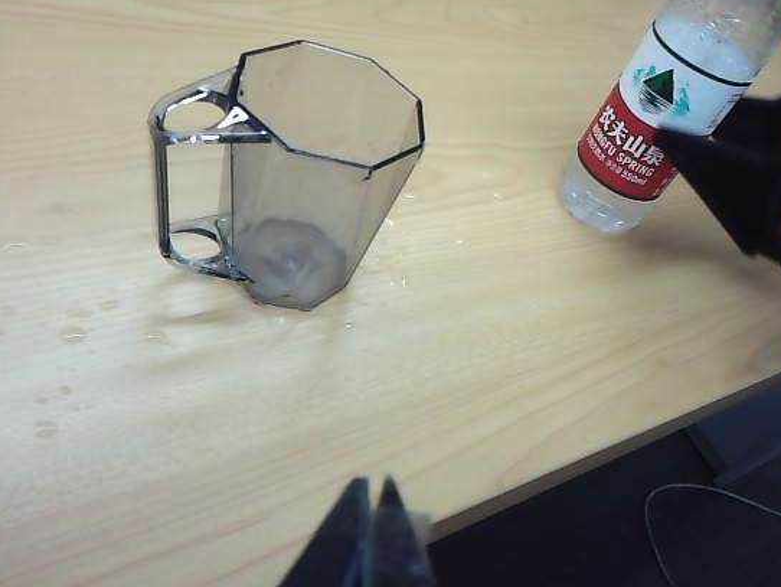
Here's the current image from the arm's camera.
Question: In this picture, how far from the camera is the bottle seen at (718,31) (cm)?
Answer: 34.1 cm or so.

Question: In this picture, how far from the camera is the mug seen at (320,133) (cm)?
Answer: 30.1 cm or so.

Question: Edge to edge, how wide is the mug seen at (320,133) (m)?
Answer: Something like 0.096 m.

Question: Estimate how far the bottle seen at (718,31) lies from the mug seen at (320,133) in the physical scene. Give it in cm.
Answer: 21.2 cm

